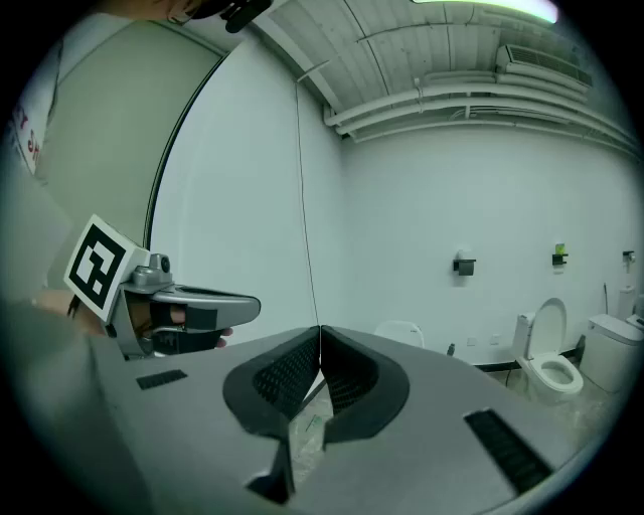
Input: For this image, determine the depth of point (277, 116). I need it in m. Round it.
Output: Roughly 0.78m.
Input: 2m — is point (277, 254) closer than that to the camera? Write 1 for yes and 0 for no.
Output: 1
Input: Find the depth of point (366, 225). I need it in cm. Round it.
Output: It's 153cm away.
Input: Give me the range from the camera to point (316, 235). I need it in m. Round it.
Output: Somewhere near 1.12m.
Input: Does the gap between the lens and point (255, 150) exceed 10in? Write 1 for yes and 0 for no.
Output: 1
